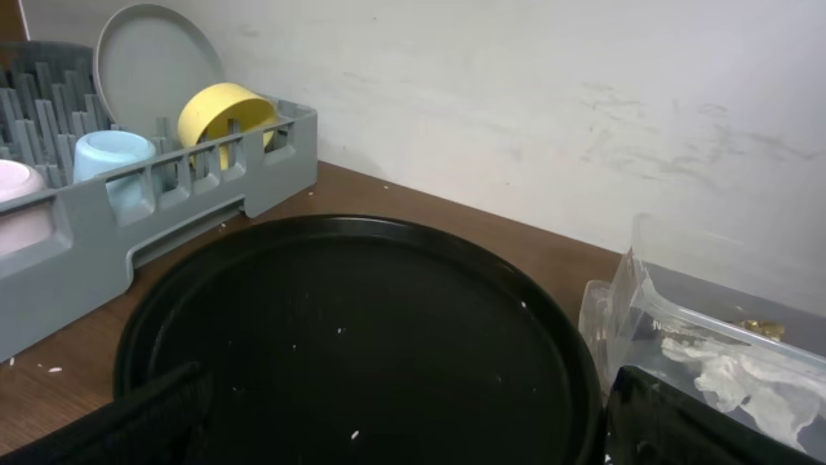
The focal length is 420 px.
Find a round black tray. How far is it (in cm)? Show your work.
Pixel: (391, 353)
Edge pixels: (122, 339), (581, 340)
Span in the image = √((581 − 122)² + (340 − 339)²) = 459 px
True span ≈ 35.7 cm
Depth = focal length × true span ÷ span in the image = 420 × 35.7 ÷ 459 = 32.7 cm
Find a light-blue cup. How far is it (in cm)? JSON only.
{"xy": [107, 149], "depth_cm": 34.9}
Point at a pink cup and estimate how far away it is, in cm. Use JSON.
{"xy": [27, 227], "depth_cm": 27.9}
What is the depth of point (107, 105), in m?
0.445
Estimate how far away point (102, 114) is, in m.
0.524
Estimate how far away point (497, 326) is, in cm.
39.1
